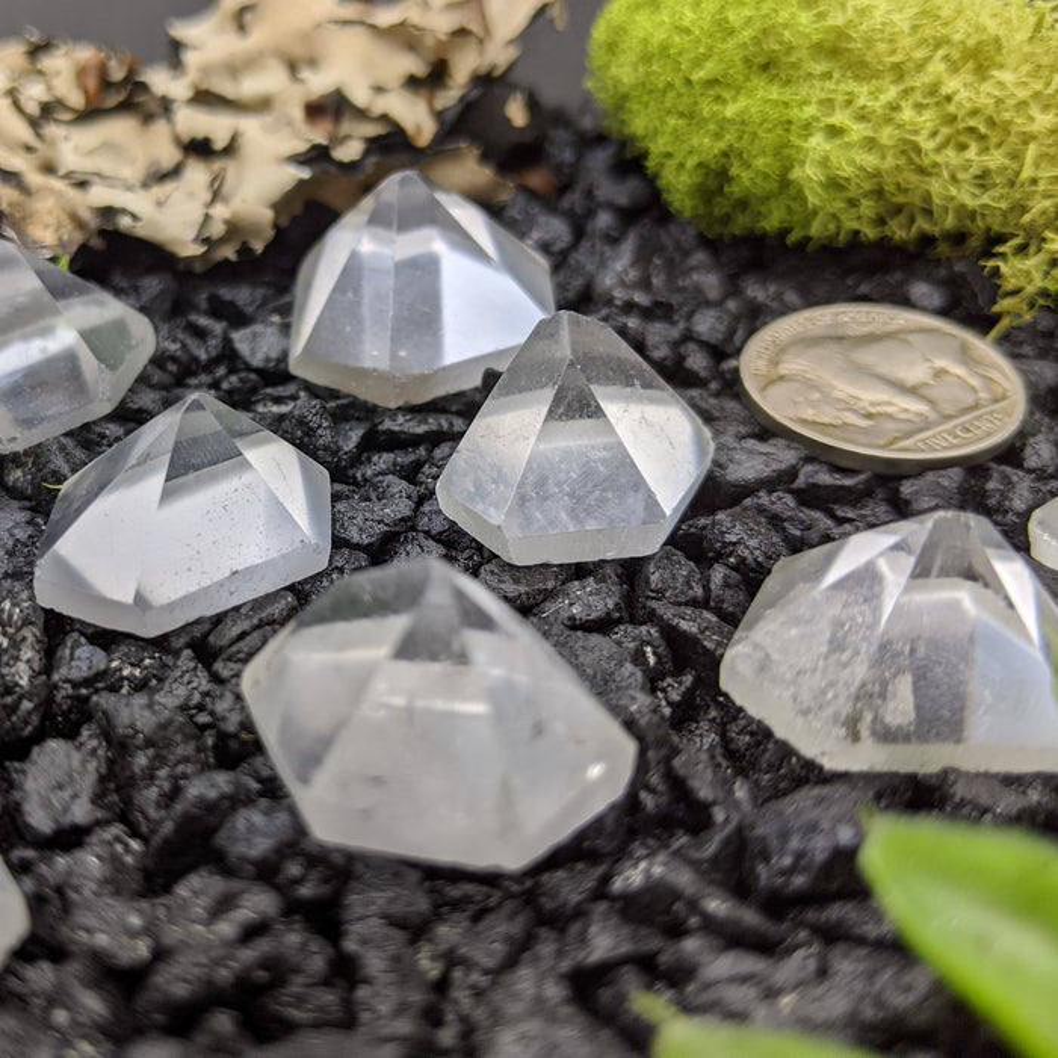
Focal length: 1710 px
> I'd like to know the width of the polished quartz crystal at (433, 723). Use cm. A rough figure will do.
about 2 centimetres
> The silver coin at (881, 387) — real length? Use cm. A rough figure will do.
about 2 centimetres
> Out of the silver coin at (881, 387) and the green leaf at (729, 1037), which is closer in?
the green leaf
